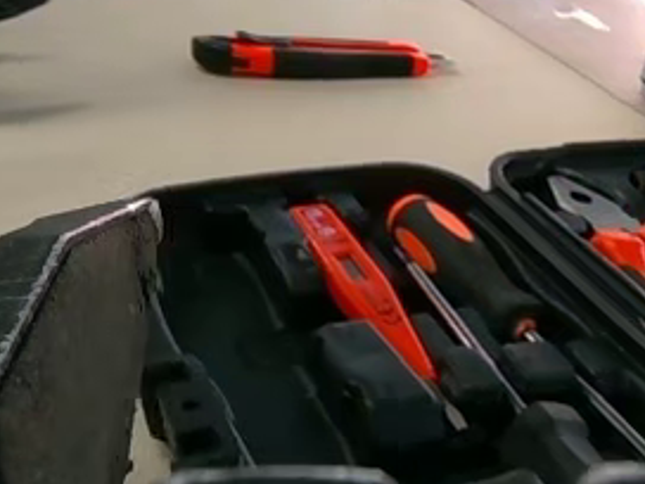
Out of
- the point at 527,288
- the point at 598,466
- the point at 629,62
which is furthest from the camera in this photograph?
the point at 629,62

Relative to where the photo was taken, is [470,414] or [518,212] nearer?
[470,414]

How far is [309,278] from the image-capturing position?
0.306 m

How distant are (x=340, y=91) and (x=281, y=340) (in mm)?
265

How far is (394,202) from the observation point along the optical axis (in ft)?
1.172

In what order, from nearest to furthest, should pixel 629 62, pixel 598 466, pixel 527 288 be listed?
1. pixel 598 466
2. pixel 527 288
3. pixel 629 62

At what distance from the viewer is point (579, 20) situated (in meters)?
0.741

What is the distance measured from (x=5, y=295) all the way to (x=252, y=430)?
0.192 meters

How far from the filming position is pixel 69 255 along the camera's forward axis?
0.078 m

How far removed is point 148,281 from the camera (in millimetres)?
104

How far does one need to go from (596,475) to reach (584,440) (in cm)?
19.3

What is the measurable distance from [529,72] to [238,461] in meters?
0.421

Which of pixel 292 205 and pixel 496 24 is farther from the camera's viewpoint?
pixel 496 24

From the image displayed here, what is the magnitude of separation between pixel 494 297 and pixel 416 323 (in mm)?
27

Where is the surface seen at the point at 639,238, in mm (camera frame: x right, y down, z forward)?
(115, -2, 334)

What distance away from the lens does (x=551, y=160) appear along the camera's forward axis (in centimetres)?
39.6

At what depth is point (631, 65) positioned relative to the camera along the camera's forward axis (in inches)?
24.30

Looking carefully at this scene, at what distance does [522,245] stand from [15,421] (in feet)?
0.908

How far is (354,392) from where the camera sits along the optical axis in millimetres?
256

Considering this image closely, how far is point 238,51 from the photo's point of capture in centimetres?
53.2

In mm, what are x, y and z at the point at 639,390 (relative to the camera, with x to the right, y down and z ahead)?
(89, 41, 260)

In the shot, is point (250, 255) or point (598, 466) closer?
point (598, 466)

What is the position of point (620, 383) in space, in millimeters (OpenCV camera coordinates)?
(85, 40, 264)
